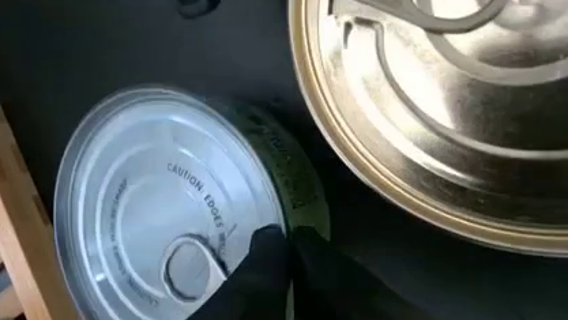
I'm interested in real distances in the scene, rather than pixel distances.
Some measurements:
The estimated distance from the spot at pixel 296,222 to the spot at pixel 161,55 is 7.8 centimetres.
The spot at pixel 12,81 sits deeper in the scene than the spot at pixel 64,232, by 5.5 centimetres.
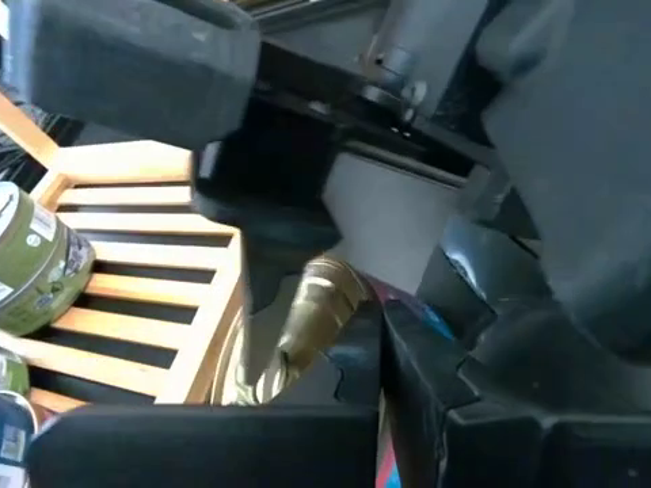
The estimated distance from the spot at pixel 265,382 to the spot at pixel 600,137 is 10.8 centimetres.
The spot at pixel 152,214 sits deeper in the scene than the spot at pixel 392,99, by 23.3 centimetres.
